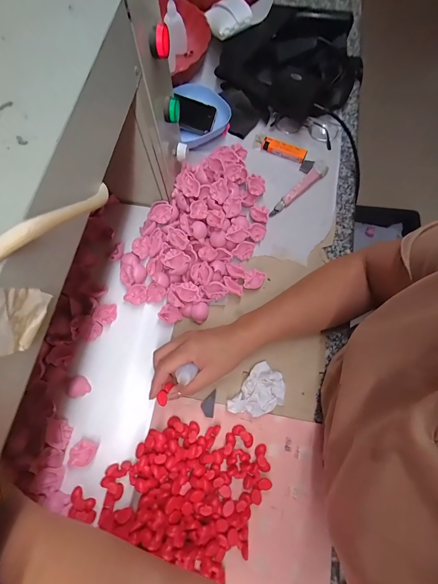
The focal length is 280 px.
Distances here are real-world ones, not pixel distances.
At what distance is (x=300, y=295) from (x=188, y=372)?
180mm

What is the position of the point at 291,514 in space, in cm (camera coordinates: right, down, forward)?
(9.0, 27.8, 35.4)

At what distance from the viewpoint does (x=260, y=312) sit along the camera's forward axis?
0.391 metres

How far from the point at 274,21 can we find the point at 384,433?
75.7 centimetres

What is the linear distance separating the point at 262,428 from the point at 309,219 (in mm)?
331

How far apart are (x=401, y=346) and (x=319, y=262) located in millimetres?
216

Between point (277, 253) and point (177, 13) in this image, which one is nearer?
point (277, 253)

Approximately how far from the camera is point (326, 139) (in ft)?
1.678

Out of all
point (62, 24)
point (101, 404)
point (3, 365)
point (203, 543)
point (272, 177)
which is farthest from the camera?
point (272, 177)

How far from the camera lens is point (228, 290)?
0.418 metres

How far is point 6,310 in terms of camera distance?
0.163 m

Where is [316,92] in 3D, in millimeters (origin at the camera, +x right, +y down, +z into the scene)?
(166, -338, 480)

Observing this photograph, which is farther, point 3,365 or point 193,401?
point 193,401

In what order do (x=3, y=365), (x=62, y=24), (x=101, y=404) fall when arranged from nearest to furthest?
(x=3, y=365), (x=62, y=24), (x=101, y=404)

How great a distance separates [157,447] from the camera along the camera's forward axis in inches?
13.90

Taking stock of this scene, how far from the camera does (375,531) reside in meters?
0.205

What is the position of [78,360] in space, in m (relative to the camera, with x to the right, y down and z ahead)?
(-0.193, 0.094, 0.390)

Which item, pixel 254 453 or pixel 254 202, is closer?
pixel 254 453

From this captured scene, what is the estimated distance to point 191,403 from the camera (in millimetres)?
393

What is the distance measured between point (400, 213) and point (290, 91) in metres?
0.897

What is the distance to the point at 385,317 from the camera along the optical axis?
0.278 m

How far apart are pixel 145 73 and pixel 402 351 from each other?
36.8 centimetres

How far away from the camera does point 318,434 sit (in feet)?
1.229
